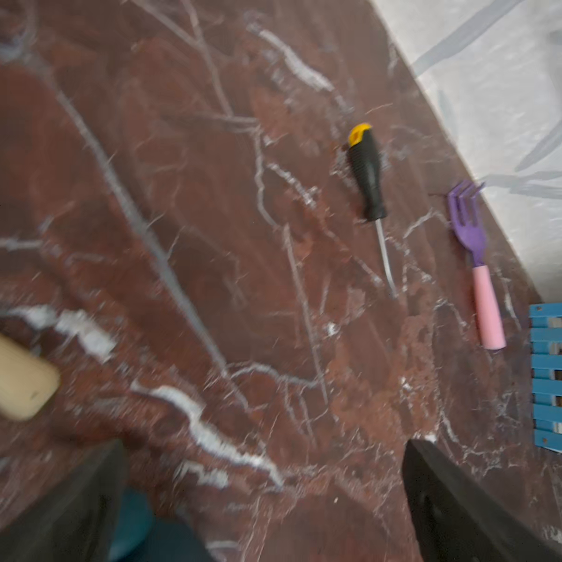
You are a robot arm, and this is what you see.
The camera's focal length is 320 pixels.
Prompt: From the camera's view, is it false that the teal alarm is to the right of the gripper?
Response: yes

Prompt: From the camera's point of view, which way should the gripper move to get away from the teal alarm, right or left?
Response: right

